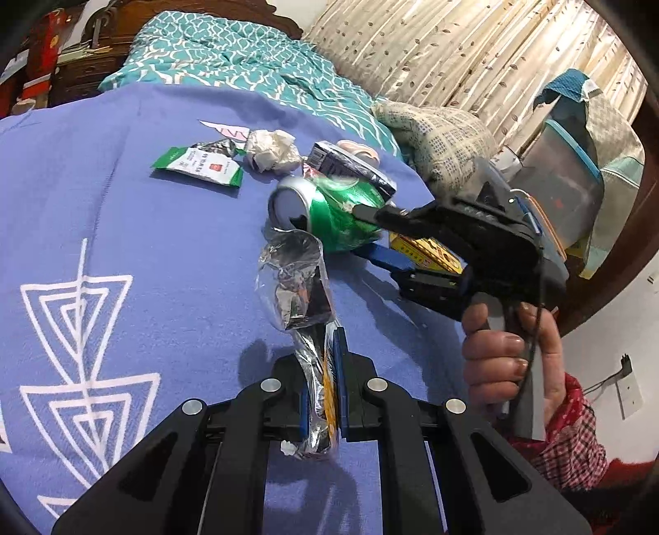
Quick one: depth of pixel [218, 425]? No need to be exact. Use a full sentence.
Along the camera's viewing axis, pixel [218, 425] is 6 centimeters out.
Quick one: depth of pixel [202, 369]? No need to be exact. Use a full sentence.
Along the camera's viewing axis, pixel [202, 369] is 12 centimeters out.
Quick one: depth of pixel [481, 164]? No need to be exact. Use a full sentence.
Along the camera's viewing axis, pixel [481, 164] is 60 centimeters out.
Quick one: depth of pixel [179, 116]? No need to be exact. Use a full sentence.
Along the camera's viewing axis, pixel [179, 116] is 27 centimeters out.
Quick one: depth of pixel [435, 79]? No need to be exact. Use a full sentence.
Along the camera's viewing axis, pixel [435, 79] is 105 centimeters out.
